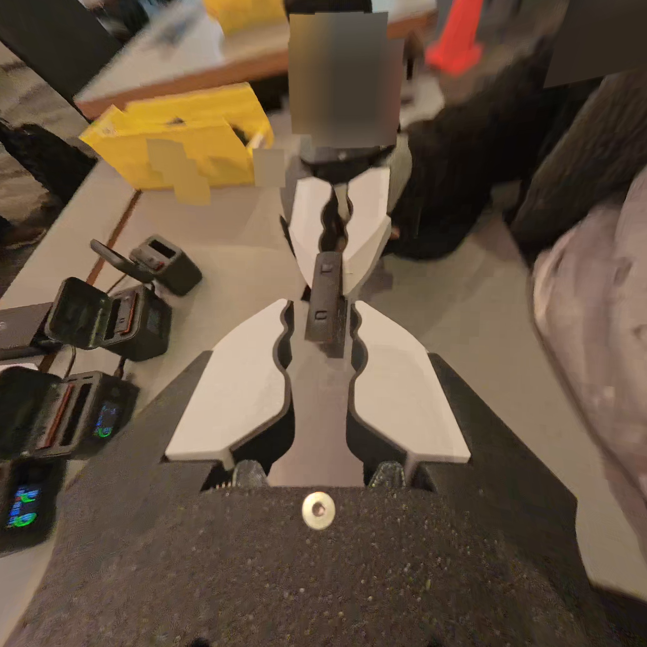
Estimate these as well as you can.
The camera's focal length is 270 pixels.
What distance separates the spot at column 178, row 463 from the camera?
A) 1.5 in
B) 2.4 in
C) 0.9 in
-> B
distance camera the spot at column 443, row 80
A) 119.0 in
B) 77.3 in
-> B
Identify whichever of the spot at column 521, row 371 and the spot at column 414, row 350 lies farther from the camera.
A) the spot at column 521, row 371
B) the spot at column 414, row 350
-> A
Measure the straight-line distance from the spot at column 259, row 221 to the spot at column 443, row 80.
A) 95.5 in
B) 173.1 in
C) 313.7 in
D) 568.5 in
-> A
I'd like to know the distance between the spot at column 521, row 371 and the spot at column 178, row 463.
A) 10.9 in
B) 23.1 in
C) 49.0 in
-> A
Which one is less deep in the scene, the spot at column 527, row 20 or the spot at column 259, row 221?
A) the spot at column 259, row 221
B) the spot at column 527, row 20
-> A
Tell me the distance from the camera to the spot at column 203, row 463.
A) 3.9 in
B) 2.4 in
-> B
